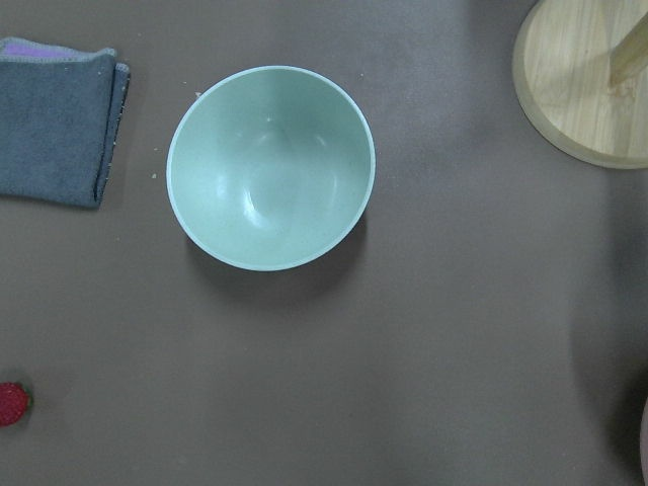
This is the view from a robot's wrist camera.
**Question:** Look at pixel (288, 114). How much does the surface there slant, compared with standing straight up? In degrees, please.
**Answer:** 31 deg.

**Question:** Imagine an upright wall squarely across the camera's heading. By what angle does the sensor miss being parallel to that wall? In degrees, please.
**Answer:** 80 deg.

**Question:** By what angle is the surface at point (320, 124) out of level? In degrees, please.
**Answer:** 63 deg.

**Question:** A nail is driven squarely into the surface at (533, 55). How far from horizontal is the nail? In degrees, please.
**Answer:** 87 deg.

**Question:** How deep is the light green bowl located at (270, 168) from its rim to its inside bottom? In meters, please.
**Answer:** 0.05 meters.

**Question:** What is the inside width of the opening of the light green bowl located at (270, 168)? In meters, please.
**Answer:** 0.13 meters.

